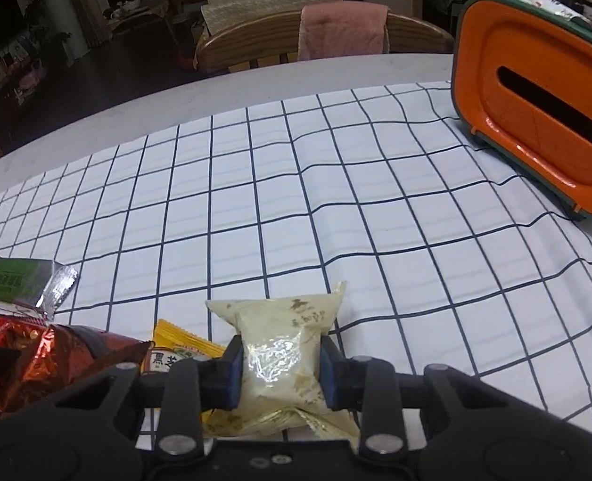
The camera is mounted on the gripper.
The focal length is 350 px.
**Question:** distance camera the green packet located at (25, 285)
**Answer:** Around 0.220 m

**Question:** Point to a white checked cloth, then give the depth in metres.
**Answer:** (337, 205), 0.258 m

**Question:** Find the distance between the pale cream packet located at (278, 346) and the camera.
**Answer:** Around 0.132 m

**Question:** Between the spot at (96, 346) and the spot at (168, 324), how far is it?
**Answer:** Around 0.047 m

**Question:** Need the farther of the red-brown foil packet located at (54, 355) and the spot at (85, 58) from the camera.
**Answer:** The spot at (85, 58)

